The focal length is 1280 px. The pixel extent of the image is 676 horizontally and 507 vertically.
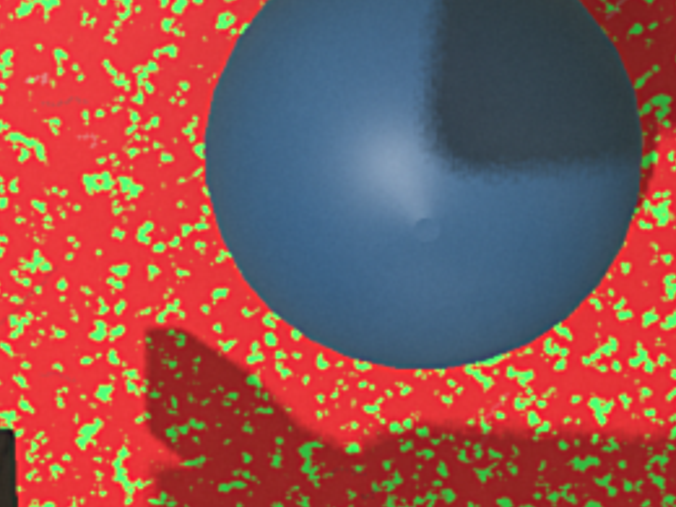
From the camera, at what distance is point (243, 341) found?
0.149 m

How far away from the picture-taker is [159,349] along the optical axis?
15.0 cm

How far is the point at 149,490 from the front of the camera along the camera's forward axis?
157 mm

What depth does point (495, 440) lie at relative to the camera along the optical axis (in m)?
0.153

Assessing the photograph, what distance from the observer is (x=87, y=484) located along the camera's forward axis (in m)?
0.157

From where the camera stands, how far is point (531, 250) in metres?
0.103

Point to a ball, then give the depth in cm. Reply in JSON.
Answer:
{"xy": [422, 152], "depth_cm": 9.9}

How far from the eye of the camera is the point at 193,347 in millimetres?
150

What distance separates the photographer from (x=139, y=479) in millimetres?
157
